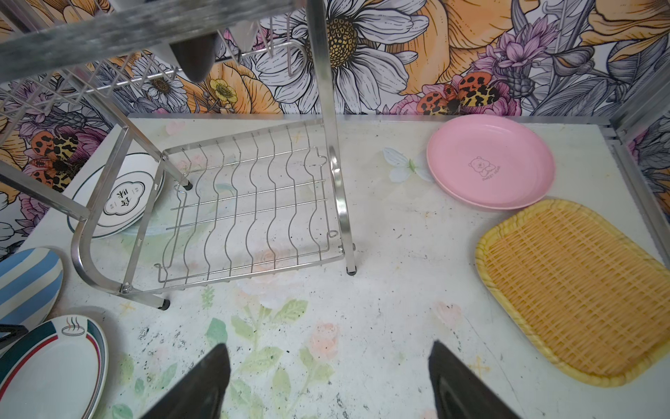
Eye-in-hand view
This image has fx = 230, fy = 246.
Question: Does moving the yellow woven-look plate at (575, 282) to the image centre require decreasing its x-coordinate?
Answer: yes

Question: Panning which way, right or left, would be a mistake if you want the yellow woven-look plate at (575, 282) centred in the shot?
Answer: left

